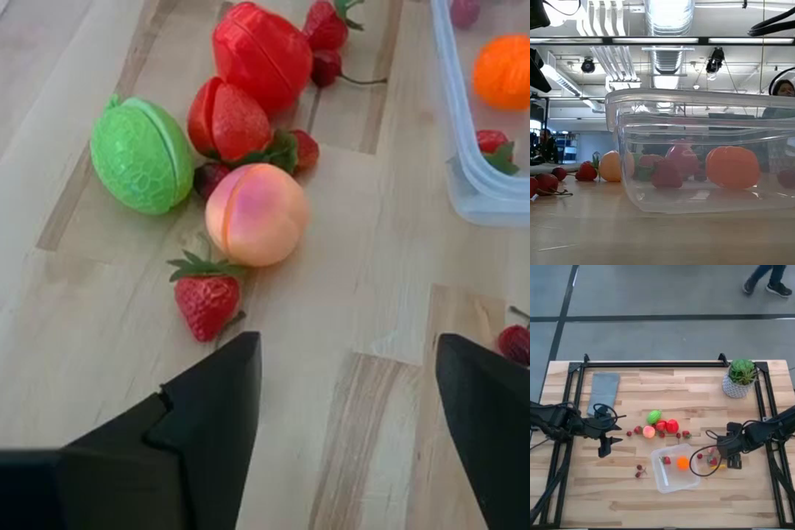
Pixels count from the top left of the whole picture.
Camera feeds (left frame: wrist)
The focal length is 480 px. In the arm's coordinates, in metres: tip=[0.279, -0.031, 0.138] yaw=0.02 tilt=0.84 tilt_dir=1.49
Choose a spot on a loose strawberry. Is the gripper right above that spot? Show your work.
Loose strawberry: at (208, 299)
Going straight down, the gripper lands at: (297, 442)
Gap right in the picture ≈ -0.047 m
Gap up in the picture ≈ 0.061 m
Picture right, in the arm's axes = (cos(yaw), sin(yaw)) = (cos(0.02), sin(0.02)) = (1.000, 0.020)
Picture up, in the arm's axes = (-sin(yaw), cos(yaw)) = (-0.020, 1.000)
Move = gap right * picture right + gap up * picture up = -0.047 * (1.000, 0.020) + 0.061 * (-0.020, 1.000) = (-0.048, 0.060) m
Goal = tip + move = (0.279, -0.031) + (-0.048, 0.060) = (0.231, 0.029) m
Distance to move = sqrt((-0.048)^2 + 0.060^2) = 0.077 m
Lined up (within 0.02 m)? 0.077 >= 0.02, so no
